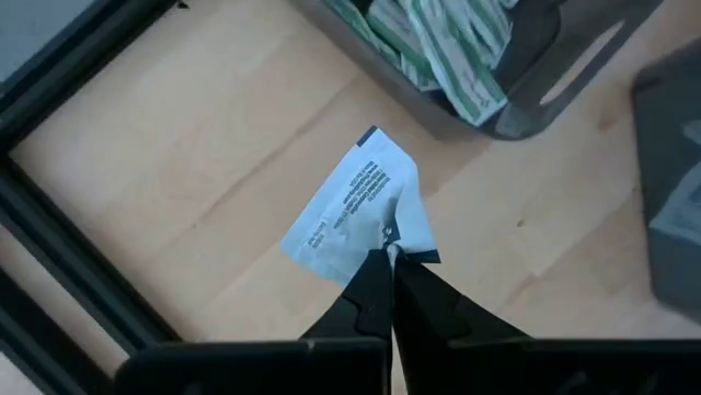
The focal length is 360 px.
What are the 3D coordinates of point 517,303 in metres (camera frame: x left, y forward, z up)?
(-0.114, 0.245, -0.071)

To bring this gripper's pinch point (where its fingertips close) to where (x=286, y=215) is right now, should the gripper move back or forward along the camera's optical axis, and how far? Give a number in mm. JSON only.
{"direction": "forward", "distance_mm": 130}

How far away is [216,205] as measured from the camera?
0.781ft

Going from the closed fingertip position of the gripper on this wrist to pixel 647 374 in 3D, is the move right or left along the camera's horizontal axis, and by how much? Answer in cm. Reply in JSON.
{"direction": "right", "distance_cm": 1.9}

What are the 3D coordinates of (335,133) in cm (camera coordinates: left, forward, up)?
(1.2, 24.0, 4.6)

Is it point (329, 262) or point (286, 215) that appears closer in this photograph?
point (329, 262)

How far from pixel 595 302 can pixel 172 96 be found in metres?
0.324

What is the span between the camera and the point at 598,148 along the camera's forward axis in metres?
0.246

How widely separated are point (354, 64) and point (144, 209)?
0.172 m

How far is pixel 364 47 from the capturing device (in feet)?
0.788

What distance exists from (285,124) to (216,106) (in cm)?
4.8

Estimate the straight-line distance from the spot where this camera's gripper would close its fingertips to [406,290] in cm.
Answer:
2.9

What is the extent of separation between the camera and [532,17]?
0.798 ft

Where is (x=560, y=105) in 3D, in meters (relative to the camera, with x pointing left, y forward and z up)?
(-0.144, 0.245, 0.066)

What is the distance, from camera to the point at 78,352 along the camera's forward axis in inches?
9.33

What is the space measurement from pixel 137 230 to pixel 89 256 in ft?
0.117

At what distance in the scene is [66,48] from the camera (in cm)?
21.9

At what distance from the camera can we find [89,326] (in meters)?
0.239

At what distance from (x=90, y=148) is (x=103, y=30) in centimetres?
7.7

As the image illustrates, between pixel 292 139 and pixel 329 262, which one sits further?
pixel 292 139

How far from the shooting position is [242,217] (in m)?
0.239

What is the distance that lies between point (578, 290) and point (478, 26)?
190 mm

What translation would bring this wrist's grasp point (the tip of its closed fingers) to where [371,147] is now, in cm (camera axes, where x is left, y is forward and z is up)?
(0.4, 0.6, 3.6)

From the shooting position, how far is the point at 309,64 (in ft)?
0.786

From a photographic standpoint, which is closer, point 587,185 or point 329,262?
point 329,262
